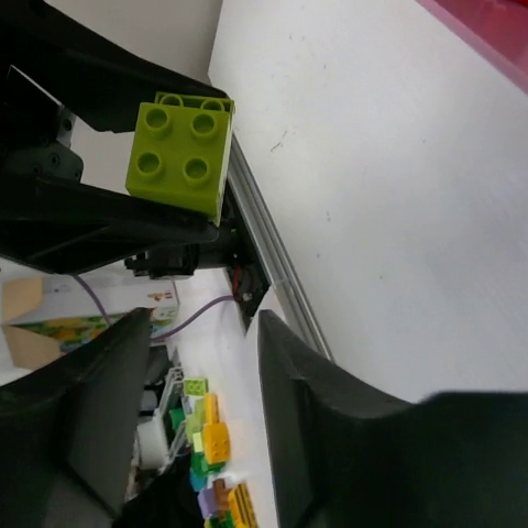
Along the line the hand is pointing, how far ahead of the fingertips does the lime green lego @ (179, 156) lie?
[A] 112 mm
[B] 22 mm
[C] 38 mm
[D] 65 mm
C
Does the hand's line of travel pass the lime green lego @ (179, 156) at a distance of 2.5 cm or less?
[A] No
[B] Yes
A
